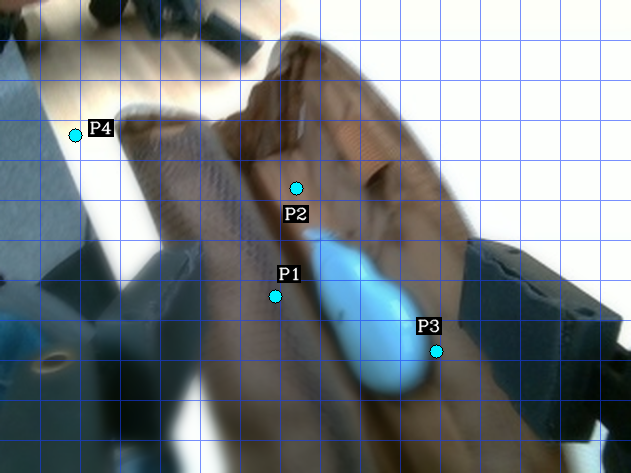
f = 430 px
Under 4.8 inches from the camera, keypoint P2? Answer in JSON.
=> {"result": false}
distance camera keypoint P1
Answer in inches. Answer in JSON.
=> {"result_in": 6.8}
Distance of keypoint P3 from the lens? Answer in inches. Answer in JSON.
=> {"result_in": 7.0}
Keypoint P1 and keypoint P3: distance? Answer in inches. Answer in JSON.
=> {"result_in": 2.7}
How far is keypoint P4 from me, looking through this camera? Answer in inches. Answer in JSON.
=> {"result_in": 11.8}
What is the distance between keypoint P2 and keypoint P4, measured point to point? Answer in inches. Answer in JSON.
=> {"result_in": 6.8}
